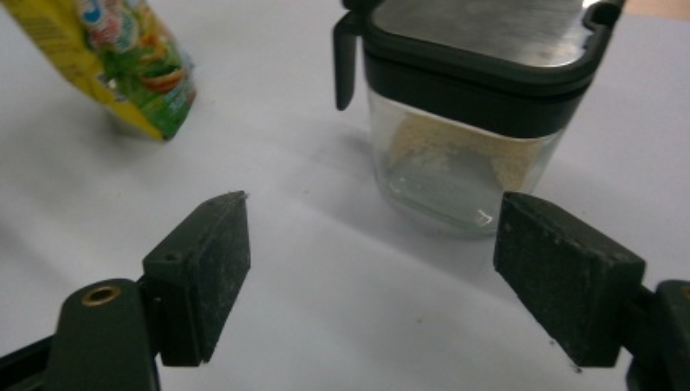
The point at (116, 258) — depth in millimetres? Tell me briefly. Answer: Somewhere near 182 mm.
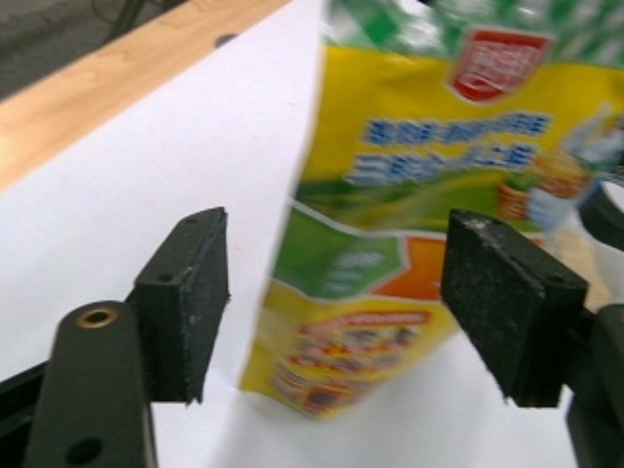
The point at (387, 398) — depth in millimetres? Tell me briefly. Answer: Somewhere near 234 mm.
